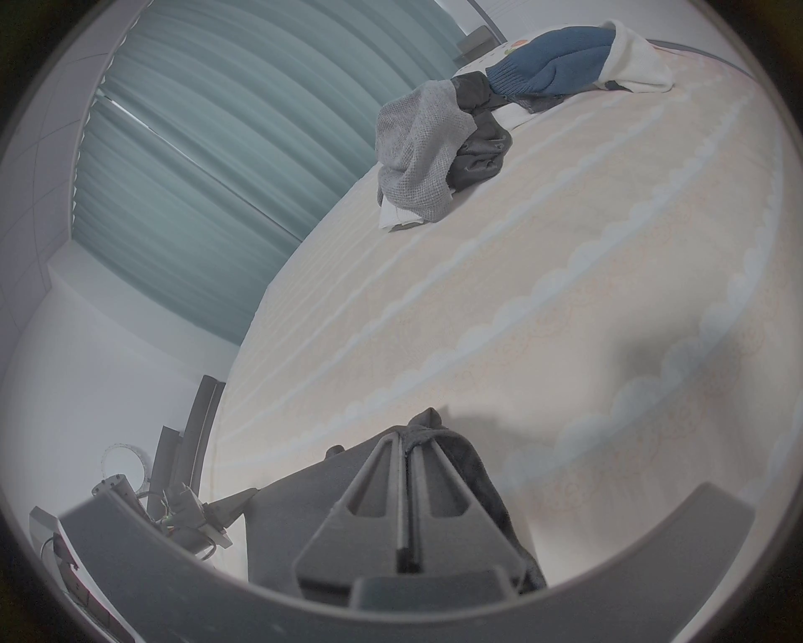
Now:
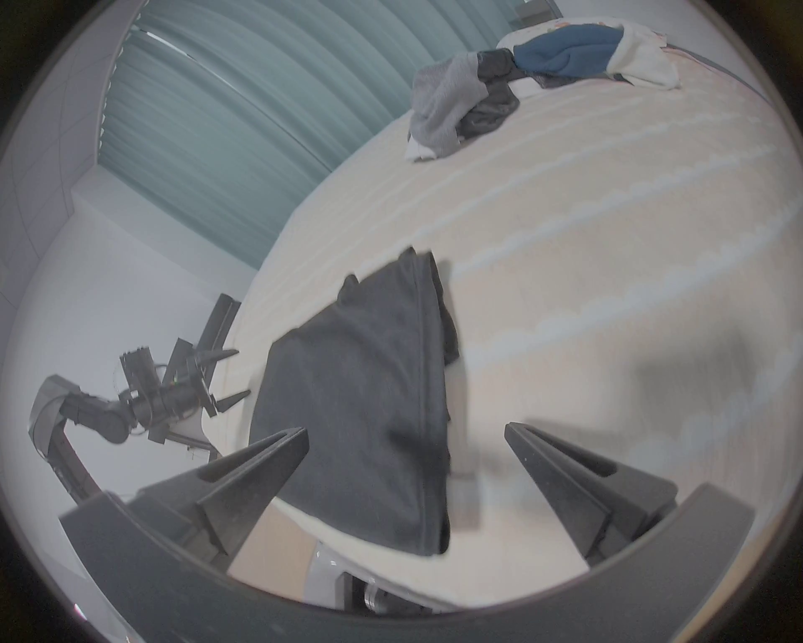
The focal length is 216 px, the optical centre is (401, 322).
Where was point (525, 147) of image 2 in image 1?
[563, 196]
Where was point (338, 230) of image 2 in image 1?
[309, 328]
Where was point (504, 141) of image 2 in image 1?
[522, 188]
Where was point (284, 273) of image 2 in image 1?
[257, 375]
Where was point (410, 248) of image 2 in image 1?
[431, 414]
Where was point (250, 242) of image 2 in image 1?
[229, 319]
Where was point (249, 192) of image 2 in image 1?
[221, 269]
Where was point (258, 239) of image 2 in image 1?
[236, 316]
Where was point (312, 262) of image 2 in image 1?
[284, 372]
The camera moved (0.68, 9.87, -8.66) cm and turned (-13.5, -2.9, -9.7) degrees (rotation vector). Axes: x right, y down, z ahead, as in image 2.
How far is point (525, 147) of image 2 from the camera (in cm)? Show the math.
Match in image 1: (563, 196)
Lens distortion: too large to triangulate
Estimated depth ≈ 18.5 cm
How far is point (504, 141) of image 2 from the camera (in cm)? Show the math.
Match in image 1: (522, 188)
Lens distortion: too large to triangulate
Estimated depth ≈ 21.3 cm
